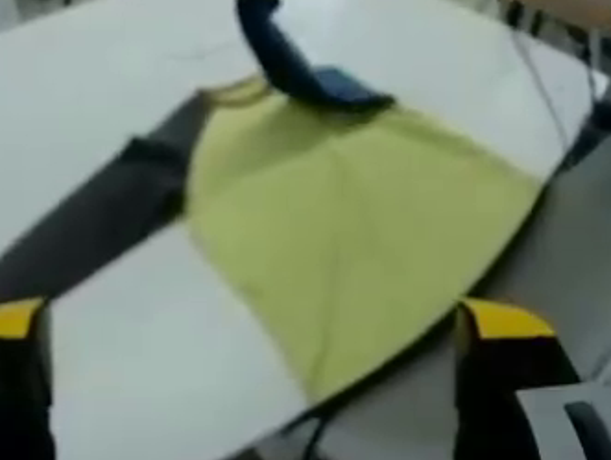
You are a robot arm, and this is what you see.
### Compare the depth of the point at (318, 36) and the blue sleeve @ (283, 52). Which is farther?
The point at (318, 36) is the more distant one.

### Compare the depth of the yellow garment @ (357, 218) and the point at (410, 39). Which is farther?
The point at (410, 39) is the more distant one.

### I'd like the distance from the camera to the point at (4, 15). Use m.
Maybe 1.521m.

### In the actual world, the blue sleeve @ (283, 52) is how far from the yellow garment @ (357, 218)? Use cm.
It's about 20.5cm.

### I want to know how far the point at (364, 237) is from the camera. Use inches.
Maybe 15.4in.

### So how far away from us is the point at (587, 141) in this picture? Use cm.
It's roughly 51.7cm from the lens.

